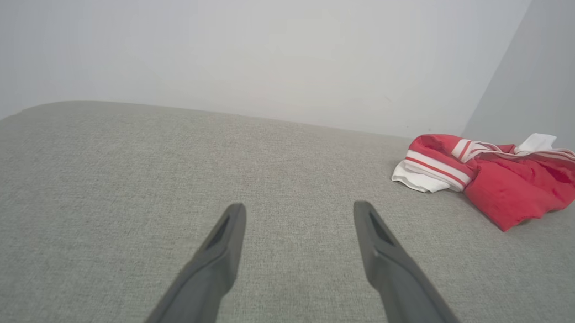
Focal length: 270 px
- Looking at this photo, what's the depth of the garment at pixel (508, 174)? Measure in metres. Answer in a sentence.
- The garment at pixel (508, 174) has a depth from the camera of 0.298 m.
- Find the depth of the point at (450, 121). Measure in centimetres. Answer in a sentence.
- The distance from the camera to the point at (450, 121) is 72.3 cm.
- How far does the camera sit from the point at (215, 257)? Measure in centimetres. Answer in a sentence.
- The distance from the camera to the point at (215, 257) is 7.7 cm.
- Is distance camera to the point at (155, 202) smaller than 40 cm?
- yes
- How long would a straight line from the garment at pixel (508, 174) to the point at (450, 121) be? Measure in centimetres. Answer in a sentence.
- Taking depth into account, the garment at pixel (508, 174) and the point at (450, 121) are 48.1 cm apart.
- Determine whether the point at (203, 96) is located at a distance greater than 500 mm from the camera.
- yes
